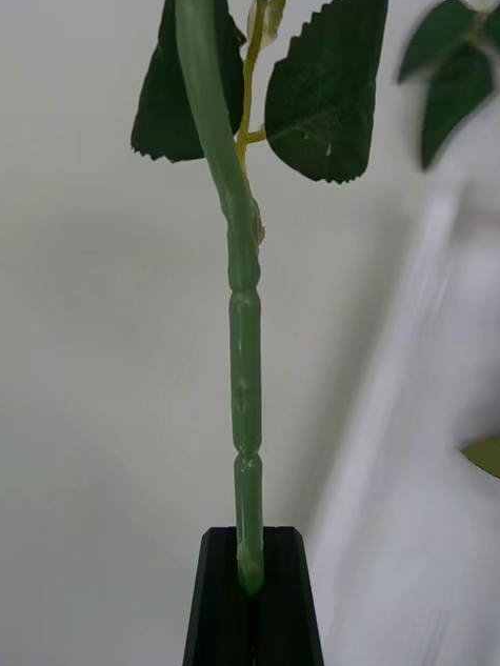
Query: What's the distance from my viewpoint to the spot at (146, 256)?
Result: 30 cm
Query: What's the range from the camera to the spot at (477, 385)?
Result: 23 cm
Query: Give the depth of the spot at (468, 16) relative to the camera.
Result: 25 cm
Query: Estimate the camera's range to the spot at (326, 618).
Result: 23 cm
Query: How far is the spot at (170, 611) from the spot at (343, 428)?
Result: 16 cm
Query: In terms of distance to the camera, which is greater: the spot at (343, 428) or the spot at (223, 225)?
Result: the spot at (223, 225)
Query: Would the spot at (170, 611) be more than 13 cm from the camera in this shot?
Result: yes
